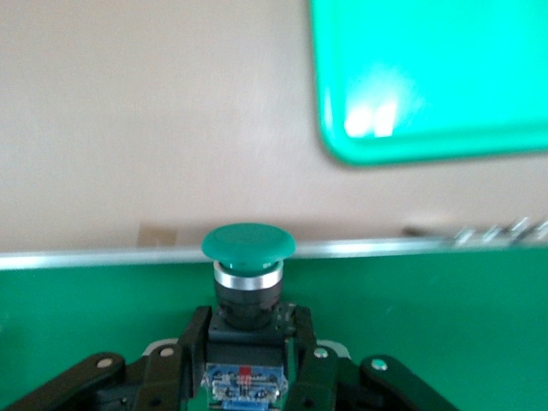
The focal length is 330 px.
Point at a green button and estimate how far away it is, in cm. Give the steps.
Location: (246, 247)
Opposite edges: (202, 249), (294, 249)
Size in the image = 294 - 202 = 92 px
Real size: about 3.8 cm
Distance = focal length * real size / size in the image = 330 * 3.8 / 92 = 13.6 cm
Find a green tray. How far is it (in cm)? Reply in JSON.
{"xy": [425, 79], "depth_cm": 24.1}
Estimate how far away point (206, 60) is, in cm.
24.4
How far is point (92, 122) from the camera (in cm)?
25.0
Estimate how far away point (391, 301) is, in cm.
18.1
